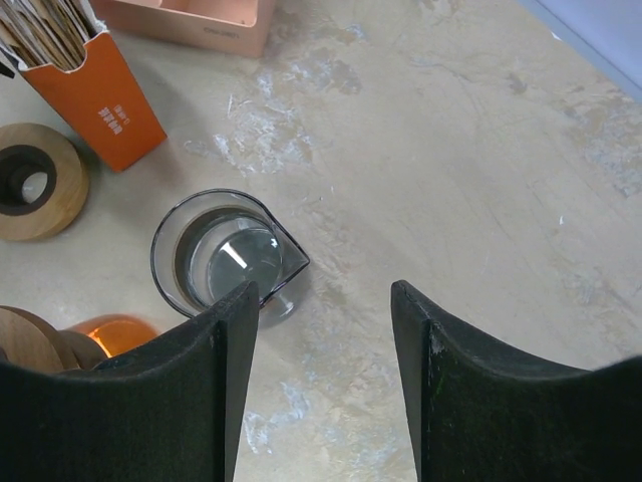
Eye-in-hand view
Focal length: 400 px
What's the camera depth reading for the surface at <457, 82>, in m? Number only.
0.372
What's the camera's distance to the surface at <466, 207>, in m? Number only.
0.351
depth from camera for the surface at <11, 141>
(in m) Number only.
0.324
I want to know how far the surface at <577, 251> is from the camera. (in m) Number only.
0.347
